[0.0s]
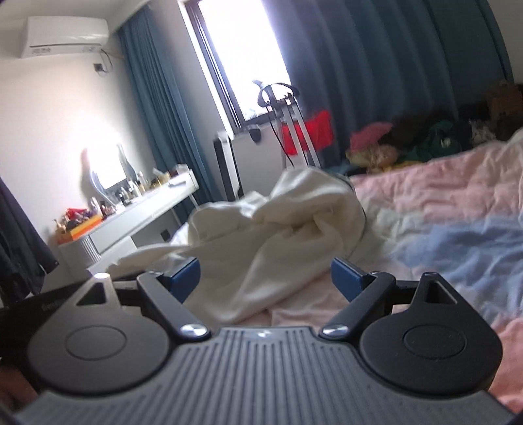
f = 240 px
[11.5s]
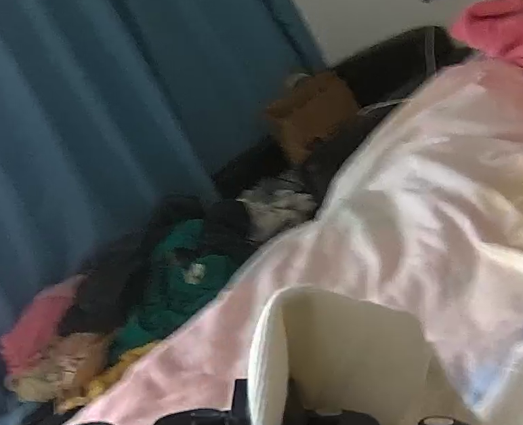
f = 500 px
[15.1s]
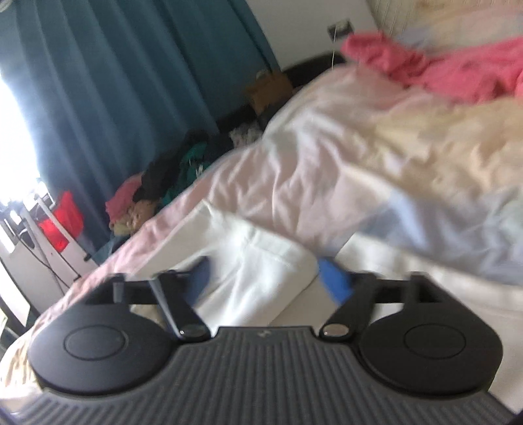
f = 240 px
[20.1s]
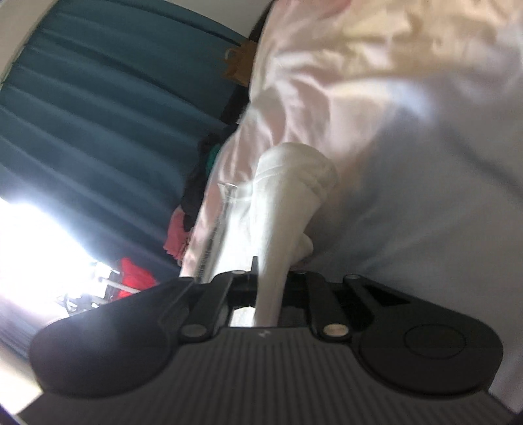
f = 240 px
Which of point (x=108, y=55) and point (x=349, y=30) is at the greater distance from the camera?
Point (x=108, y=55).
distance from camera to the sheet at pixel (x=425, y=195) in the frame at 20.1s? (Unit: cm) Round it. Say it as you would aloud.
Twelve centimetres.
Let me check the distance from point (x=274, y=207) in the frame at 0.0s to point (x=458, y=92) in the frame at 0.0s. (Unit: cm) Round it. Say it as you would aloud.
One hundred sixty-five centimetres.
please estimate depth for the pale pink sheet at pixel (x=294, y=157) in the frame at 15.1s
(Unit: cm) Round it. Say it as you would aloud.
Forty-one centimetres.
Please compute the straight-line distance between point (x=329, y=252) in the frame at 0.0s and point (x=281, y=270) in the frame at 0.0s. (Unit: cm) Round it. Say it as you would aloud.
Nine centimetres.
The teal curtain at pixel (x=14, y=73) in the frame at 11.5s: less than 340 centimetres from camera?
Yes.
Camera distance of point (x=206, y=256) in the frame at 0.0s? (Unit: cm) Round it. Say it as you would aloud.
Forty-three centimetres.
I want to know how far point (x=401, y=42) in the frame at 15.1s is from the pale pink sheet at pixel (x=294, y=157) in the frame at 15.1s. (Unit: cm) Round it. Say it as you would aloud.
Sixty-five centimetres.
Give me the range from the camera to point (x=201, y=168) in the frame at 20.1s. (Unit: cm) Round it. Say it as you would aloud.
One hundred nineteen centimetres.
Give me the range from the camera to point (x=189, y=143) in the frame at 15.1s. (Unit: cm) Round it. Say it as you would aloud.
One hundred twenty centimetres.
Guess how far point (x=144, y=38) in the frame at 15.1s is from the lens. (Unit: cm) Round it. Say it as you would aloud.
One hundred eleven centimetres.
